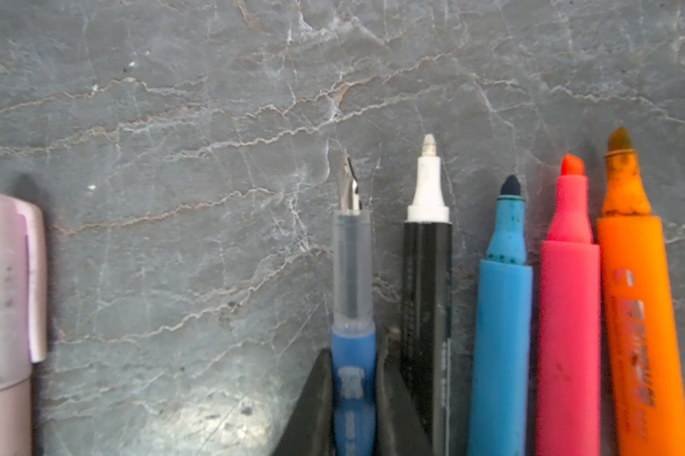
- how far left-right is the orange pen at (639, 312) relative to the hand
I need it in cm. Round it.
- Around 8 centimetres to the right.
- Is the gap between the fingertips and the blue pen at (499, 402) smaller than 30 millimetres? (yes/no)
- No
